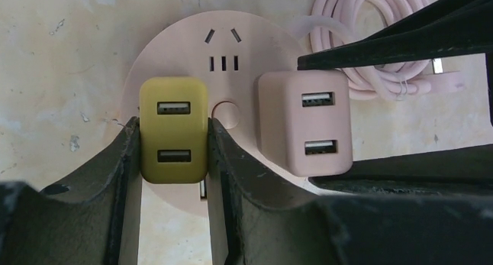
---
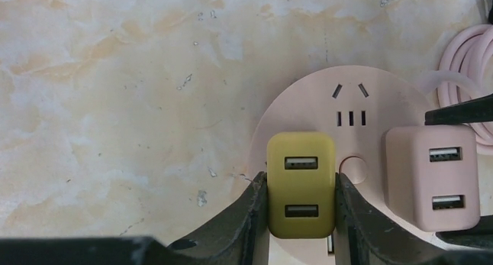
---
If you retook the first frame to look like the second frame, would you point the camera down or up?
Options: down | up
up
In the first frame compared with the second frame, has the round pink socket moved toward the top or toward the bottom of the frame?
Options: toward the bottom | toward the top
toward the top
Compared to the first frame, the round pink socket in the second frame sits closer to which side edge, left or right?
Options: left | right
right
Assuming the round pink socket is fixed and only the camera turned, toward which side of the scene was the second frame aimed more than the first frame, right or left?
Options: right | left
left
